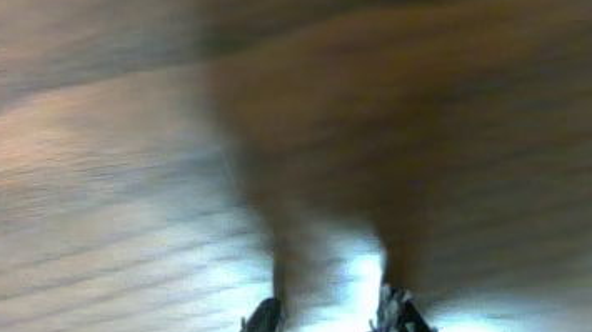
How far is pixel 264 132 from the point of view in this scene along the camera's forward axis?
3.42 inches

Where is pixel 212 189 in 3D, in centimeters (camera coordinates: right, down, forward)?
(-1.4, 0.4, 9.3)

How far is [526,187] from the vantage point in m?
0.082

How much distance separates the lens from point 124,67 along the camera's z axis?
87 mm

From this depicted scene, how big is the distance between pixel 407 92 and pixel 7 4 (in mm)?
64

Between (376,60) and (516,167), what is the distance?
2.7 centimetres

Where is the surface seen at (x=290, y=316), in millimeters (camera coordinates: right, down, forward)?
(-1, 28, 101)

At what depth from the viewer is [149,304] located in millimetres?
106

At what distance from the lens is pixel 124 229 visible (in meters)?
0.100

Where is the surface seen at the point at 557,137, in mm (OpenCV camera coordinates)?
(39, -4, 78)

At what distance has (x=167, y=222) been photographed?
9.8cm

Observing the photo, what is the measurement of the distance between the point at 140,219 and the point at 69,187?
1.4 centimetres

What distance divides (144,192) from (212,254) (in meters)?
0.016

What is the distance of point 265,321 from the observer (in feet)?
0.282

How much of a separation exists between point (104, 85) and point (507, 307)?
0.077 meters

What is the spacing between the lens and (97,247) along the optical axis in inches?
4.06

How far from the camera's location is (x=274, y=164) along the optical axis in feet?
0.291

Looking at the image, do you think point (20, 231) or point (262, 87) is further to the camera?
point (20, 231)

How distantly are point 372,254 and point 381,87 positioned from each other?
0.096 feet
